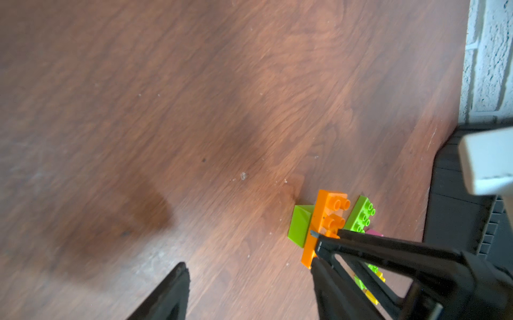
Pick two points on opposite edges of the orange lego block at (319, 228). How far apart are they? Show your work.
True size ≈ 2.3 cm
Opposite edges: (309, 226), (336, 233)
Apparent size = sqrt((336 - 309)^2 + (233 - 226)^2) = 28 px
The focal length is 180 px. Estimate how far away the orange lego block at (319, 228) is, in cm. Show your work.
Distance = focal length * true size / apparent size = 180 * 2.3 / 28 = 14.8 cm
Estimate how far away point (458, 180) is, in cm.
39.6
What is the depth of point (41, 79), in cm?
7.2
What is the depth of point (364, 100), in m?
0.207
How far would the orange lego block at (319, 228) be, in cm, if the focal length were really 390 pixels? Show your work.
Distance = focal length * true size / apparent size = 390 * 2.3 / 28 = 32.0 cm
